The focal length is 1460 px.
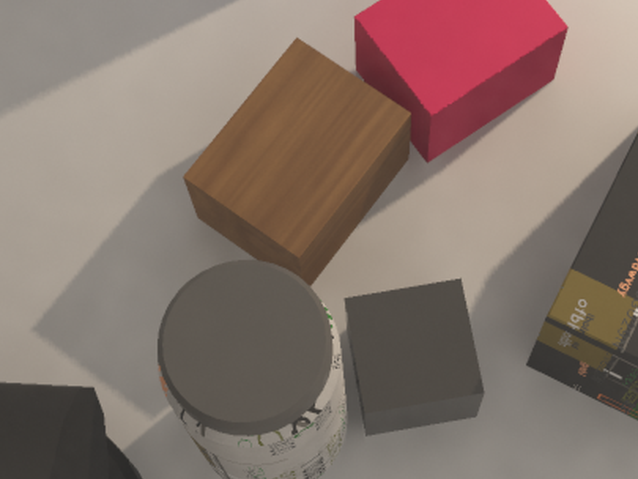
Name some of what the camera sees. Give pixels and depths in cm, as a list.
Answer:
- block (300,163): 58.7 cm
- jar (255,375): 47.4 cm

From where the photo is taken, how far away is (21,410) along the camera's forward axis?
0.448 m

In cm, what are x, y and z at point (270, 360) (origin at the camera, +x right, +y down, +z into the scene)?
(-1.6, 3.9, 47.6)

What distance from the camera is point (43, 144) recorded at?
64.8 cm

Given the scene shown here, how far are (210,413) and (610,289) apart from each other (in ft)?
0.527

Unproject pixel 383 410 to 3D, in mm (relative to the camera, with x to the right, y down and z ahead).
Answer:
(25, 66, 558)

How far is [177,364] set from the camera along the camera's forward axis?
477 mm

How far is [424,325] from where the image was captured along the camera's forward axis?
0.568 m

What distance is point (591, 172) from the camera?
0.635 meters

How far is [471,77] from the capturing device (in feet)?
1.946

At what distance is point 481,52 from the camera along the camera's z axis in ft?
1.957

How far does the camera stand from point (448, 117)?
60.3cm

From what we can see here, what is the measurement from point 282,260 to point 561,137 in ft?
0.459
